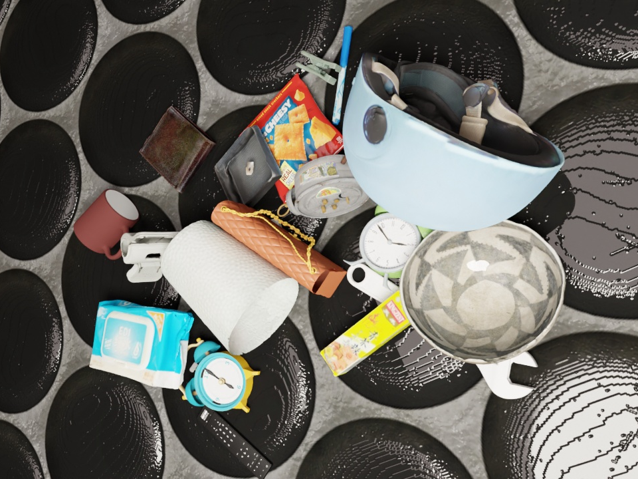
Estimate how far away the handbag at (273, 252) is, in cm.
82.7
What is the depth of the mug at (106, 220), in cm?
101.0
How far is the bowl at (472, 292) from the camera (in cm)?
71.4
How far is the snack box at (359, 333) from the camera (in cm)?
79.7
